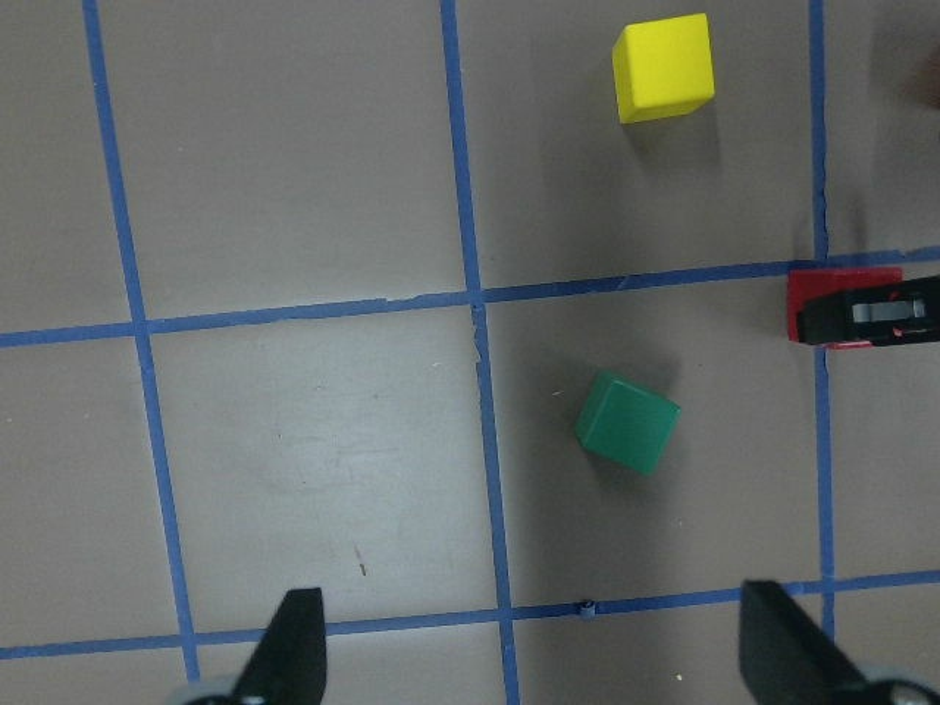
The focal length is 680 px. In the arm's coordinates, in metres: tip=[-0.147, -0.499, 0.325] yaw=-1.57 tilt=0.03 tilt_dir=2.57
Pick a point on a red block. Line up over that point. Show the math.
Red block: pixel (808, 285)
Where the gripper would land: (497, 376)
Offset right in the picture ≈ 0.212 m
Offset up in the picture ≈ 0.065 m
Picture right, in the arm's axes = (cos(yaw), sin(yaw)) = (cos(-1.57), sin(-1.57)) = (0.001, -1.000)
Picture up, in the arm's axes = (-sin(yaw), cos(yaw)) = (1.000, 0.001)
Move = offset right * picture right + offset up * picture up = 0.212 * (0.001, -1.000) + 0.065 * (1.000, 0.001) = (0.065, -0.212) m
New position = tip + move = (-0.147, -0.499) + (0.065, -0.212) = (-0.082, -0.711) m
Length of the move = sqrt(0.065^2 + (-0.212)^2) = 0.222 m
Lined up already (within 0.02 m)? 0.222 >= 0.02, so no
